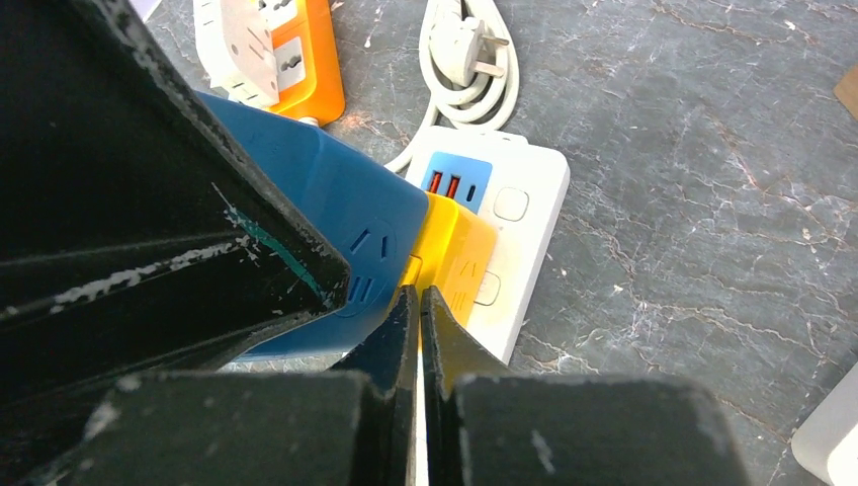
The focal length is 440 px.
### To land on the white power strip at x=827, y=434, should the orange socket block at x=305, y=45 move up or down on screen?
down

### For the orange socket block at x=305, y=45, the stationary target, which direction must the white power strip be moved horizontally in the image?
left

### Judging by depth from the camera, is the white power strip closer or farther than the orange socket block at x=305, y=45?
closer

